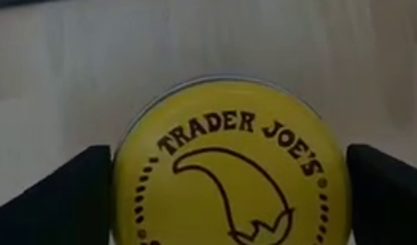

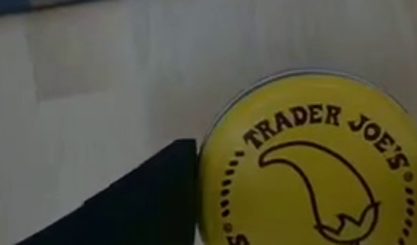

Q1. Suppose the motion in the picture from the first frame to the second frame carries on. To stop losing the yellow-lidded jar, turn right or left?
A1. right

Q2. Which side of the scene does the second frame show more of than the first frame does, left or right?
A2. left

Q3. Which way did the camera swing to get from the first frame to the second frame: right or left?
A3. left

